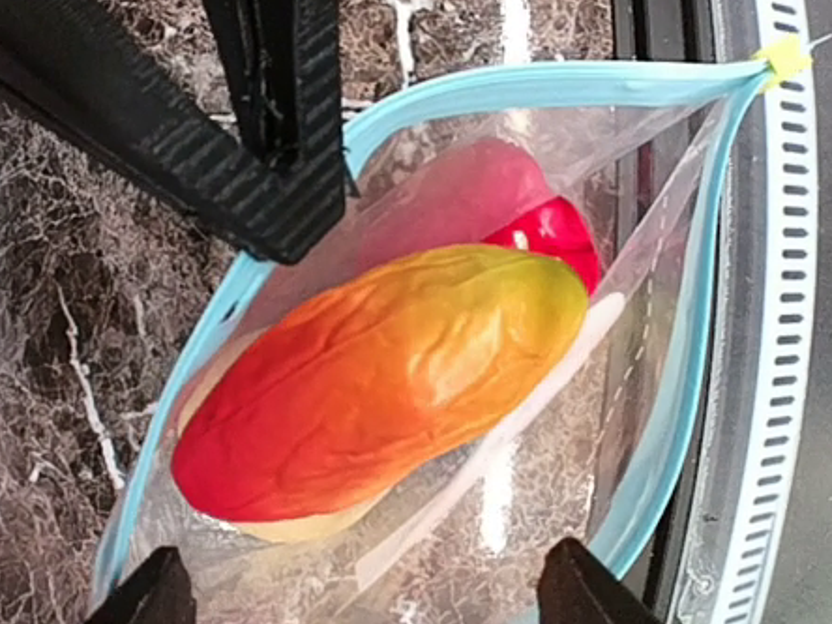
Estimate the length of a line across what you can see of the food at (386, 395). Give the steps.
True span: about 4.5 cm
Opposite edges: (320, 295), (428, 457)
Span in pixels = sqrt((428 - 320)^2 + (457 - 295)^2) = 195 px
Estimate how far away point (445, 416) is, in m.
0.14
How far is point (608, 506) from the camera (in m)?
0.27
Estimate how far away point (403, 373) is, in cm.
13.3
